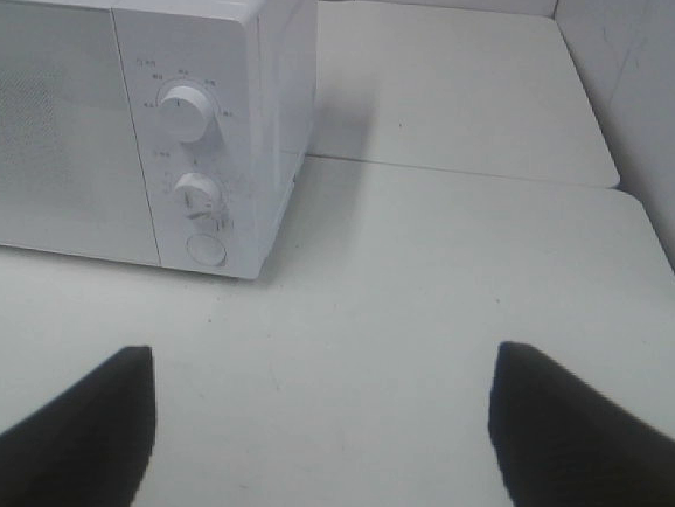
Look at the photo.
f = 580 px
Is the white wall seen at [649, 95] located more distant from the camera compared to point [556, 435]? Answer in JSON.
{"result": true}

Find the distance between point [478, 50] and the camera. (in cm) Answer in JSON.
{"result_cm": 100.3}

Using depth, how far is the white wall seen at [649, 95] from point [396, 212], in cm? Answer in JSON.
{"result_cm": 35.0}

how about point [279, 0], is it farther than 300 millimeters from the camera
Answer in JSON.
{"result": true}

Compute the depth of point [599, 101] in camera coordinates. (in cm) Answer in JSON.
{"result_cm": 86.7}

